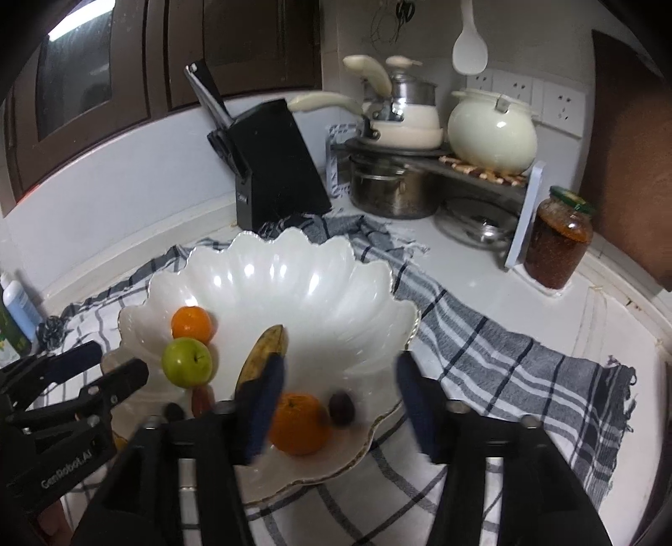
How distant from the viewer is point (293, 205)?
434 millimetres

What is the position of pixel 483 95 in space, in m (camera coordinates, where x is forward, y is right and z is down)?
(0.257, 0.210, -0.284)

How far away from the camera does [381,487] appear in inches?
5.95

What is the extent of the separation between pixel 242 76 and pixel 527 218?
0.589 m

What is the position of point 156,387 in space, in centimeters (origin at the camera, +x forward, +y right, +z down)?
(19.0, -17.6, 9.4)

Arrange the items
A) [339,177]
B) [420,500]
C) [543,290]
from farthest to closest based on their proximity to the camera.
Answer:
[339,177] > [543,290] > [420,500]

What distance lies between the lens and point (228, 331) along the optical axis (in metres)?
0.267

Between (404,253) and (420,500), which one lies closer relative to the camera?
(420,500)

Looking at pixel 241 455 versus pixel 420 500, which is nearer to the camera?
pixel 241 455

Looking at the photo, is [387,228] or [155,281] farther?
[387,228]

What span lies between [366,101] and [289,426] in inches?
20.05

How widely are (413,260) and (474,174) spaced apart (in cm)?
16.2

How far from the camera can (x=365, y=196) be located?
472 mm

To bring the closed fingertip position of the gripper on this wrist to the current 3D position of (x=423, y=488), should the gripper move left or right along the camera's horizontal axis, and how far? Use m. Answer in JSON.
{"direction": "right", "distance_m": 0.063}

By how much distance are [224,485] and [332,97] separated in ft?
1.406

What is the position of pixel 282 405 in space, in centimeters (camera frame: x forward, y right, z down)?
(16.3, -3.9, 8.0)

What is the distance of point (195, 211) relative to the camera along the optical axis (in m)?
0.431

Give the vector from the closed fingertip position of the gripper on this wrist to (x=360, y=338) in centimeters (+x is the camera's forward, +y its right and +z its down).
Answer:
(11.1, 1.8, 1.0)

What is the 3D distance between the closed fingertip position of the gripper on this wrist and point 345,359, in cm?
11.0

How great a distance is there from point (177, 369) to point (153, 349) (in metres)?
0.065

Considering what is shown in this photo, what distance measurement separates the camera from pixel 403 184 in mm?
421

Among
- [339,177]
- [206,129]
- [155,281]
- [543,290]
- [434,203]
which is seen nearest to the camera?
[155,281]

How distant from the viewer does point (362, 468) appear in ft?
0.537

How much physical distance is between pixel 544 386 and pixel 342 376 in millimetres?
216

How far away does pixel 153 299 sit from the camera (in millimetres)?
236

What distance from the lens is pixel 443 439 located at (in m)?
0.065

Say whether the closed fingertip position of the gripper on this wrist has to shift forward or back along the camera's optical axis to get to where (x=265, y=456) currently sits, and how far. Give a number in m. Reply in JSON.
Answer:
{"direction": "forward", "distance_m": 0.034}
